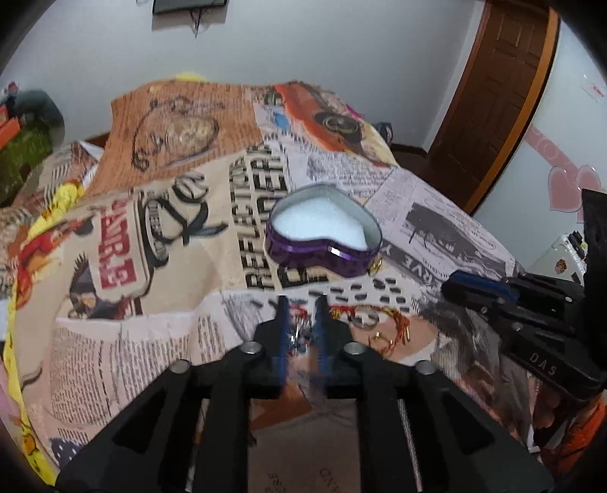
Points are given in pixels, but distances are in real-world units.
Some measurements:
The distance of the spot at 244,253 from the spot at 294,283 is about 48 millimetres.
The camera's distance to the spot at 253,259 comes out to 190 millimetres.
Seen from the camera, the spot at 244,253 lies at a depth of 191 millimetres.
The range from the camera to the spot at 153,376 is 115 millimetres.
